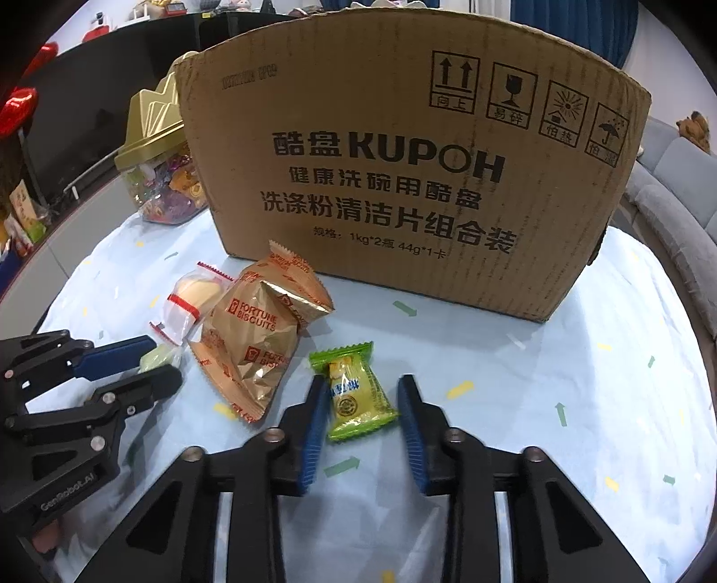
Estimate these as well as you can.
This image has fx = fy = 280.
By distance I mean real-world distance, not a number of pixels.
<question>How far is the spot at pixel (164, 186) away from the spot at pixel (453, 458)? Tell me briefly.</question>
<answer>Close to 31.6 cm.</answer>
<question>How far does the camera sit from the spot at pixel (428, 291)? Tell me briefly.</question>
<answer>I'd estimate 15.9 cm.</answer>
<question>Checking: how far is the spot at pixel (453, 458) from my camera right now? Tell me briefly.</question>
<answer>About 7.0 cm.</answer>
